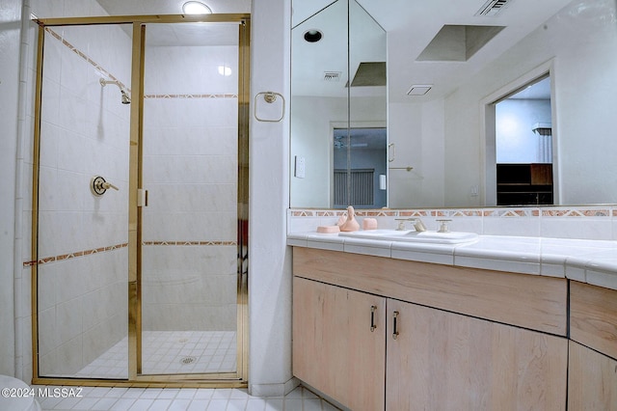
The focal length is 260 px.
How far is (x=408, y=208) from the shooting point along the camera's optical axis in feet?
4.65

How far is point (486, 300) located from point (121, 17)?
2168 millimetres

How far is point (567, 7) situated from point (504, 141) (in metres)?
0.57

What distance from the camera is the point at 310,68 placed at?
1574 mm

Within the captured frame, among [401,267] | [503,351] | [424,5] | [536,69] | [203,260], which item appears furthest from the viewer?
[203,260]

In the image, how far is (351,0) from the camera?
1598 mm

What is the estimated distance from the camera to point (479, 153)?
1.27 m

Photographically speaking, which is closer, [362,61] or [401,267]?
[401,267]

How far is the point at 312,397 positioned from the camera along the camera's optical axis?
1.26 meters

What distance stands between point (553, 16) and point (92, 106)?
2.43 m

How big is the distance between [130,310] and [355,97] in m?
1.83

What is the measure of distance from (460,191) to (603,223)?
20.0 inches

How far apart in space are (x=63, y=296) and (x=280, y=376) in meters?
1.31

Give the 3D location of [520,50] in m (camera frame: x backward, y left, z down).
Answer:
(-1.18, -0.97, -0.71)

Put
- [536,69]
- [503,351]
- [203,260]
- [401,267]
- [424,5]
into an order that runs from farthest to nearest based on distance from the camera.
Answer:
1. [203,260]
2. [424,5]
3. [536,69]
4. [401,267]
5. [503,351]

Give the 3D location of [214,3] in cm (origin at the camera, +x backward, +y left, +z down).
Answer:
(-159, 58, -125)

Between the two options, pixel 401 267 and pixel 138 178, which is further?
pixel 138 178

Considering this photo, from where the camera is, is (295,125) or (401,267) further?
(295,125)

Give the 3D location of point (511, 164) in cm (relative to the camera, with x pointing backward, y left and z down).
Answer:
(-120, -95, -19)

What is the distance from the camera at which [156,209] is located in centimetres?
161

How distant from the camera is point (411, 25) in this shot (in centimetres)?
139

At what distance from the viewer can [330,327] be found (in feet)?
3.64

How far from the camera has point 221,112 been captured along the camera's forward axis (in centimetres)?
176
